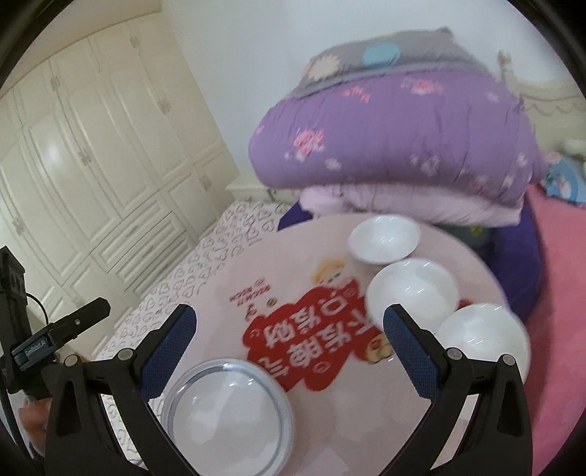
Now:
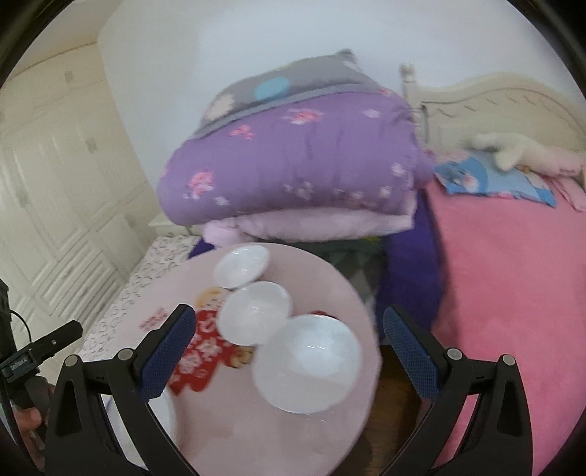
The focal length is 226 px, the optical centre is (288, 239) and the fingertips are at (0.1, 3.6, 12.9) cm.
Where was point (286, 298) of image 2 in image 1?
[452, 281]
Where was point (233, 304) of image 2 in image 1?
[384, 281]
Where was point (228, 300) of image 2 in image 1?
[377, 275]
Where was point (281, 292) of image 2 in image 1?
[446, 273]
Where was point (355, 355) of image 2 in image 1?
[524, 350]
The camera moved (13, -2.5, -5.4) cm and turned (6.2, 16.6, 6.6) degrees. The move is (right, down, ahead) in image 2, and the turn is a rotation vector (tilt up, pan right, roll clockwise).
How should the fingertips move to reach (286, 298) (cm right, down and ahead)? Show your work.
Same point in image 1: (452, 281)
Lens distortion: too large to triangulate
Depth by eye ≈ 30.5 cm
Right of the camera ≈ -0.2 cm
Down from the camera ≈ 8.2 cm
Offset = (right, down, depth) - fingertips = (-0.2, 8.2, 30.5) - (0.1, 3.6, 12.9) = (-0.3, 4.6, 17.6) cm
Between the fingers? no
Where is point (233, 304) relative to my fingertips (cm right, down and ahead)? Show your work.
Same point in image 1: (384, 281)
Lens distortion: too large to triangulate
Depth by eye ≈ 33.1 cm
Right of the camera ≈ -8.6 cm
Down from the camera ≈ 10.0 cm
Offset = (right, down, depth) - fingertips = (-8.6, 10.0, 33.1) - (0.1, 3.6, 12.9) = (-8.7, 6.4, 20.2) cm
Between the fingers? no
